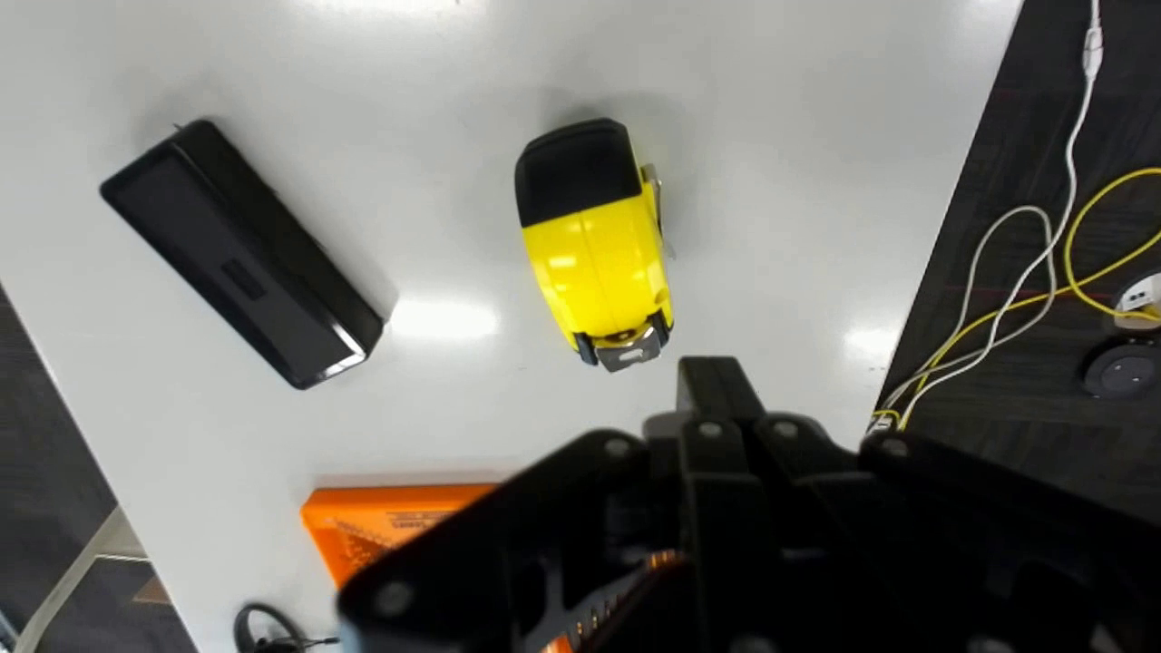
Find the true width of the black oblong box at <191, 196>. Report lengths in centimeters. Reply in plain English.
The real width of the black oblong box at <191, 196> is roughly 5.3 cm.
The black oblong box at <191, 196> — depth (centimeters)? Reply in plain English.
The z-distance from the camera to the black oblong box at <191, 196> is 26.9 cm.
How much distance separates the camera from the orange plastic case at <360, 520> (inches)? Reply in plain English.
Seen from the camera, the orange plastic case at <360, 520> lies at a depth of 15.7 in.
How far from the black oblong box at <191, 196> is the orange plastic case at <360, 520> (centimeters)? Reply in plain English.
Measured point to point, the orange plastic case at <360, 520> and the black oblong box at <191, 196> are 21.4 cm apart.
